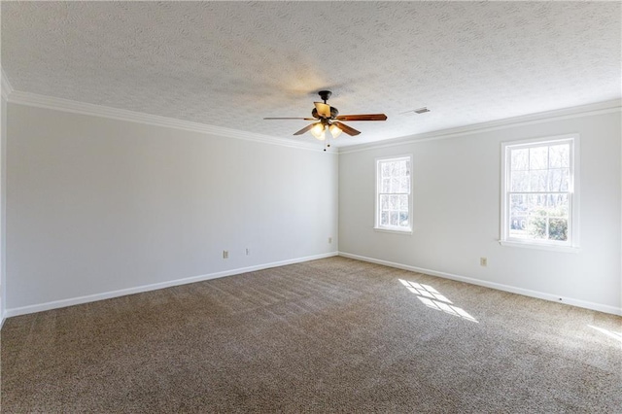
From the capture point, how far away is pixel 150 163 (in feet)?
14.7

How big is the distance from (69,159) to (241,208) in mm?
2528

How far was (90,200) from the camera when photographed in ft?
13.1

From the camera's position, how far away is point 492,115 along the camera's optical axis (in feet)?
14.0

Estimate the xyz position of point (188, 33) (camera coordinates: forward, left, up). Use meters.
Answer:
(2.22, 0.91, 1.28)

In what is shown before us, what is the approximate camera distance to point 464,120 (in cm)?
459

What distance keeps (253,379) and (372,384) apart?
2.98 feet

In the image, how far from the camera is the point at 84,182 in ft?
12.9

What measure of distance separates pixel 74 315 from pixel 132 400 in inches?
84.1

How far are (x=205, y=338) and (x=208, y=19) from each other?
109 inches

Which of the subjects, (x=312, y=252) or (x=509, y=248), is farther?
(x=312, y=252)

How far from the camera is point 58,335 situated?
302 centimetres

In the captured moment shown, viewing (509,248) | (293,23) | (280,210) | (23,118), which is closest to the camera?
(293,23)

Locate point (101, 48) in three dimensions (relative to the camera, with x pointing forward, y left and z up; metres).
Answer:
(2.43, 1.70, 1.29)

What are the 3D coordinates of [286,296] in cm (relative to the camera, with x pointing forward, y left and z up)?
(421, 35, -126)

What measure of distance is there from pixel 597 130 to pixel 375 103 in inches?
109

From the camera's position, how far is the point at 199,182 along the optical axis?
497 centimetres

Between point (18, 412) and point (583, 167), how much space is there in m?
5.97

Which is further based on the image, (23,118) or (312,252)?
(312,252)

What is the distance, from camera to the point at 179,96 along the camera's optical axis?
3604 mm

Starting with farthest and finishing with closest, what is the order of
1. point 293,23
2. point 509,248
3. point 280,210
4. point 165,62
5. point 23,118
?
point 280,210, point 509,248, point 23,118, point 165,62, point 293,23

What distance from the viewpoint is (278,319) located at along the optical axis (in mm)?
3449
